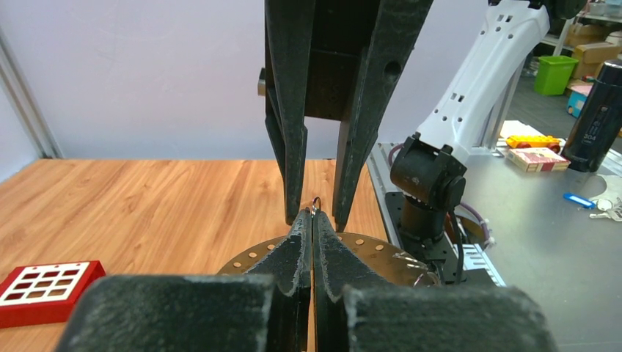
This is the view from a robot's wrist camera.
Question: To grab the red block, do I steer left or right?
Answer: left

